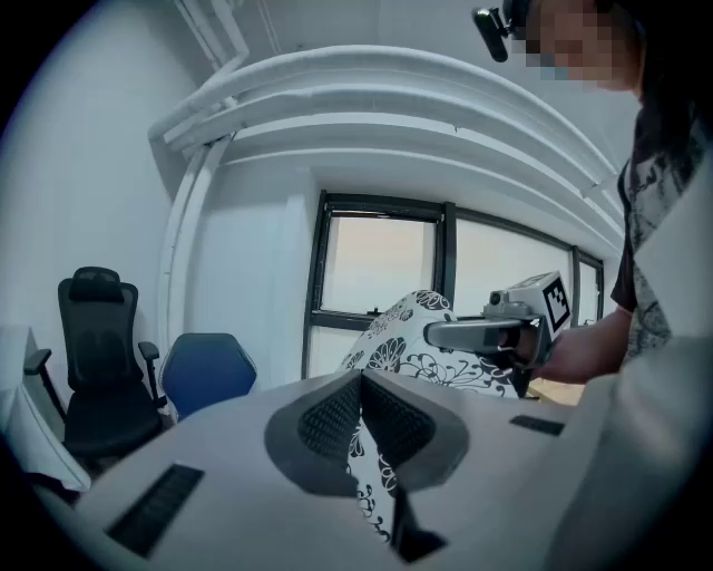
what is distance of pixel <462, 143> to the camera 0.703 metres
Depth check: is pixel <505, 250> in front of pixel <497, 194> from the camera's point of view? no
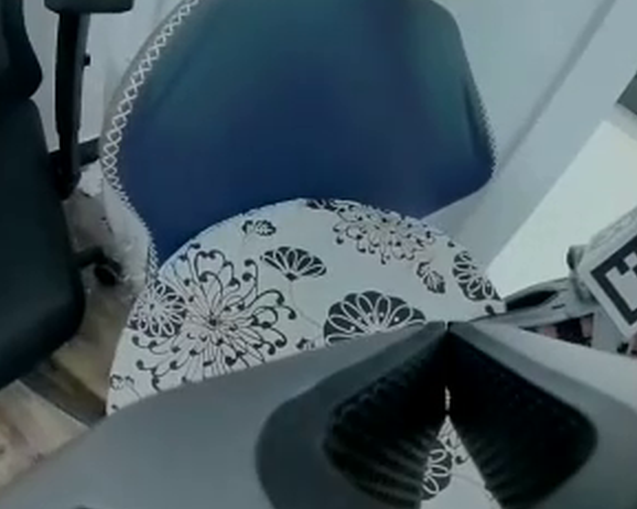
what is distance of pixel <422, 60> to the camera 0.329 metres
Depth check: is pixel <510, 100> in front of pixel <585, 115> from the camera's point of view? no
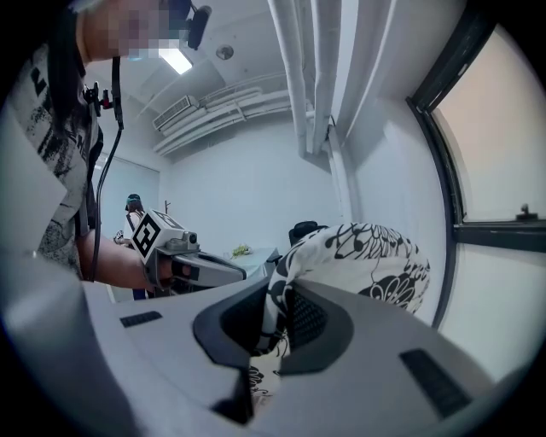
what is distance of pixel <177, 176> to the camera 2.306 metres
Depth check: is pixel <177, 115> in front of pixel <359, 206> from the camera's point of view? no
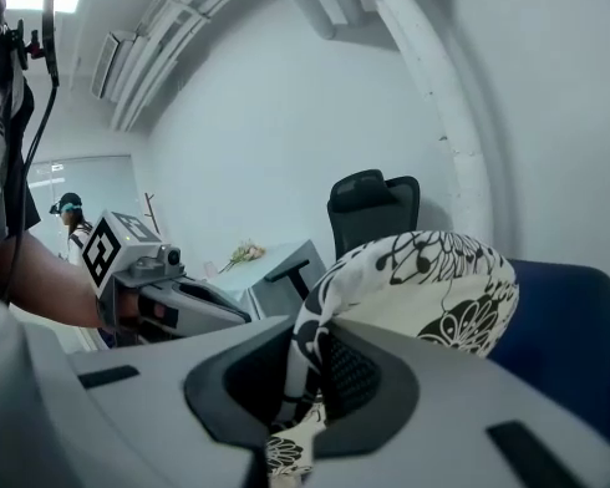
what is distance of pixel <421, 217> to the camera 0.932 metres
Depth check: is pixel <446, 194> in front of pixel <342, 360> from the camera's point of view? no
